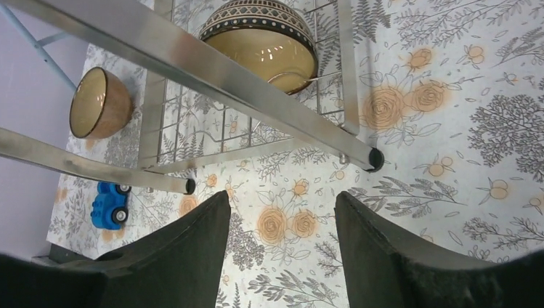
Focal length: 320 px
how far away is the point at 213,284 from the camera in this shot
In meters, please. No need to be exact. 0.12 m.
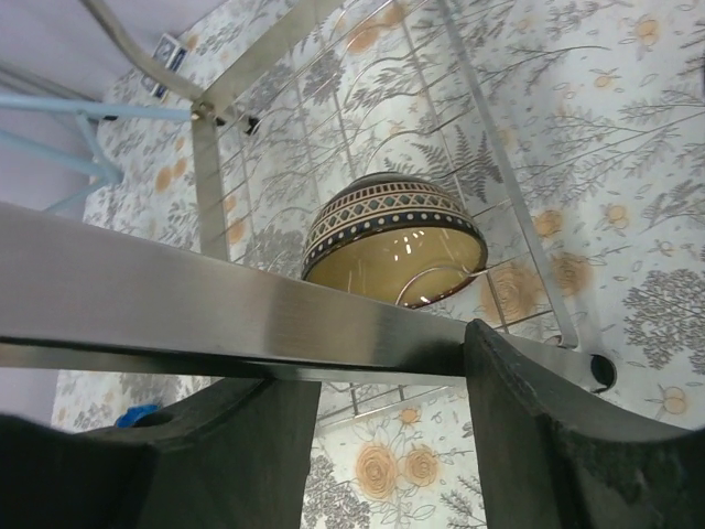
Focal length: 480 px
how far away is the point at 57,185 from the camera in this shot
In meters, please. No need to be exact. 0.86 m.
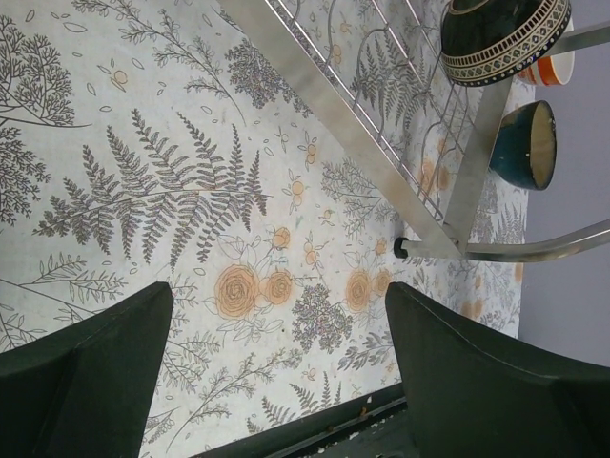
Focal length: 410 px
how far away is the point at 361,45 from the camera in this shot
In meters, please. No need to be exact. 0.39 m.
